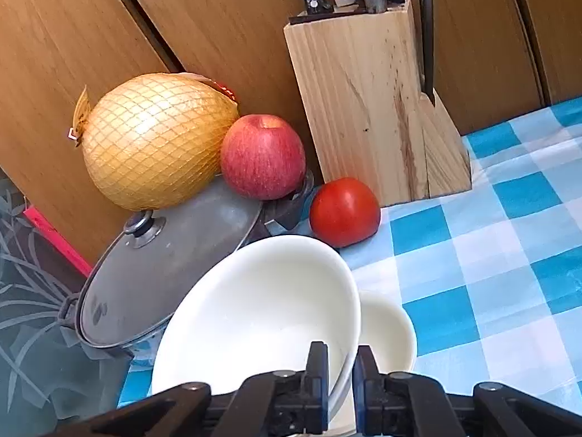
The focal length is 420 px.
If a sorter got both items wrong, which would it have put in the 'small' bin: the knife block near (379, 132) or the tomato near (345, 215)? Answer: the knife block
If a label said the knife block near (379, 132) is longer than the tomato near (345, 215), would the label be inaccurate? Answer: no
